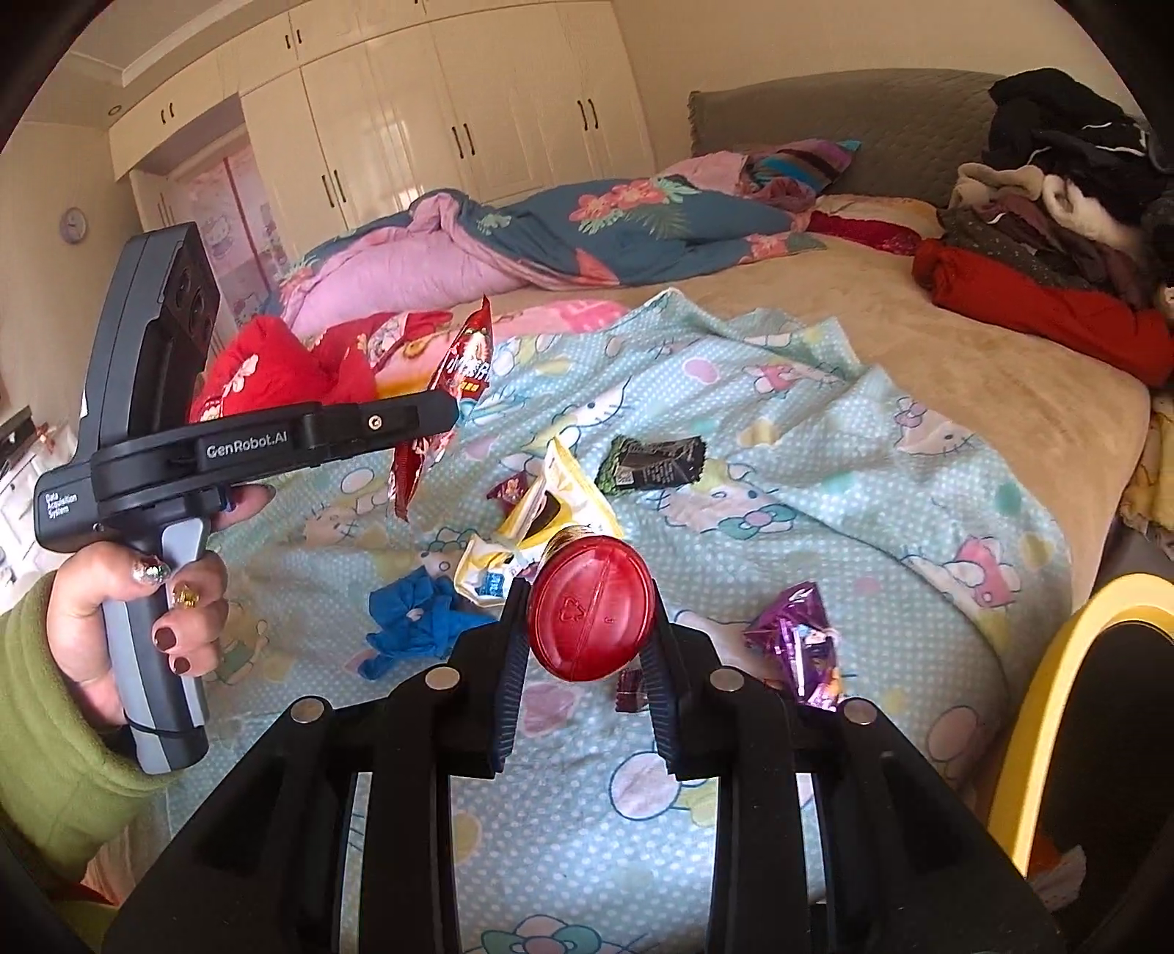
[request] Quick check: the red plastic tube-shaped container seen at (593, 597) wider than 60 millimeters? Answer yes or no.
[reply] no
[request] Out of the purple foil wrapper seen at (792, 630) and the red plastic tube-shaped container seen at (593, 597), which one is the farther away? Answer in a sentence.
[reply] Of the pair the purple foil wrapper seen at (792, 630) and the red plastic tube-shaped container seen at (593, 597), the one farther out is the purple foil wrapper.
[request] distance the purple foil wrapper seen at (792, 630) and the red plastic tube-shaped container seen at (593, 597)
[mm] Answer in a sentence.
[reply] The distance from the purple foil wrapper seen at (792, 630) to the red plastic tube-shaped container seen at (593, 597) is 122 millimeters.
